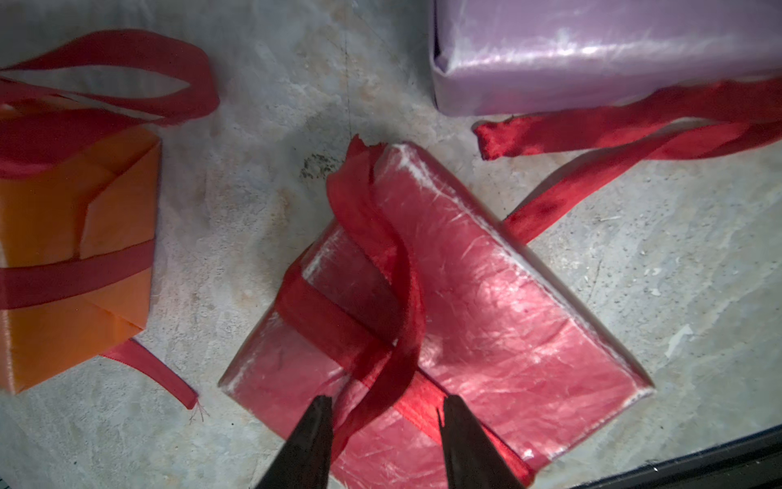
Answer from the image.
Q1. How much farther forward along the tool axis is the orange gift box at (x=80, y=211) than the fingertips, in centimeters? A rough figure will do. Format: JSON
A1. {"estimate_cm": 7}

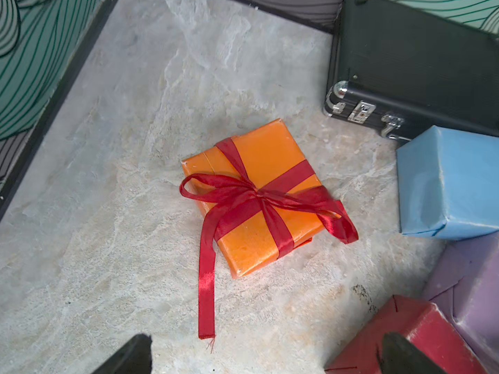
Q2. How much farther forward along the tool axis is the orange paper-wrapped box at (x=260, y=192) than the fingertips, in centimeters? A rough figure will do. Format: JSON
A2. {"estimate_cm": 17}

